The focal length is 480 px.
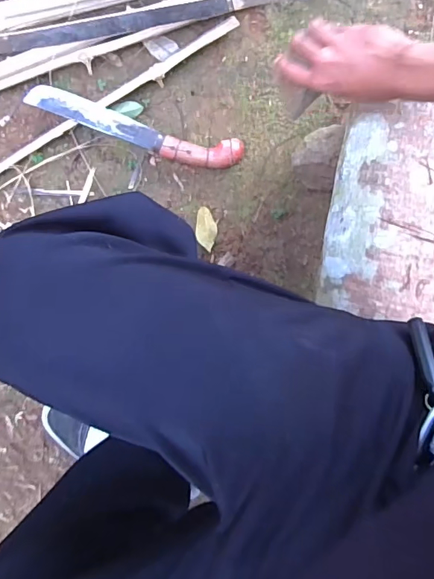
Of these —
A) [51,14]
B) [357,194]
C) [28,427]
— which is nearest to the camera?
[357,194]

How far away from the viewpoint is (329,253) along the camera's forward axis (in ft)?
1.94

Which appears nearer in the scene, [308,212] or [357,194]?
[357,194]

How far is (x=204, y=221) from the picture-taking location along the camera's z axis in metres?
0.77

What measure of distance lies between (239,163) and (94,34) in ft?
1.01

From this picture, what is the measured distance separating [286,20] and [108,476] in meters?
0.71

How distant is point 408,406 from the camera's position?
1.255 feet

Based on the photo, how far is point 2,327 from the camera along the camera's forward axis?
1.079 ft

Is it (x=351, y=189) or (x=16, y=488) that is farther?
(x=16, y=488)

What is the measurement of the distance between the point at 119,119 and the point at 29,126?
0.515 ft

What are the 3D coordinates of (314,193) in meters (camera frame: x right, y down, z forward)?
(0.160, -0.160, 0.772)

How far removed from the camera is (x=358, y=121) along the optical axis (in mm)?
550

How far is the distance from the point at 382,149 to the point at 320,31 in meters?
0.15

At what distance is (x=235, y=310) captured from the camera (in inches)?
13.86

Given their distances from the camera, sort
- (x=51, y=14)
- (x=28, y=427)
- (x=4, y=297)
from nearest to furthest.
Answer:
(x=4, y=297), (x=51, y=14), (x=28, y=427)

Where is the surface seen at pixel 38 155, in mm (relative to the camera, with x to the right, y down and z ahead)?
(-295, -221, 750)

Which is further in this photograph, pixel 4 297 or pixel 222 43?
pixel 222 43

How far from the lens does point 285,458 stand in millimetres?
360

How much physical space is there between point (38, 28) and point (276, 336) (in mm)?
657

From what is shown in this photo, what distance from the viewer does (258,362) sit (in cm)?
35.2

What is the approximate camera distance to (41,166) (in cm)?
75.0

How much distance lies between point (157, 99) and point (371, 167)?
39.3 centimetres

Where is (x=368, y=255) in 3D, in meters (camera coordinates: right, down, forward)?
(0.173, -0.042, 0.549)
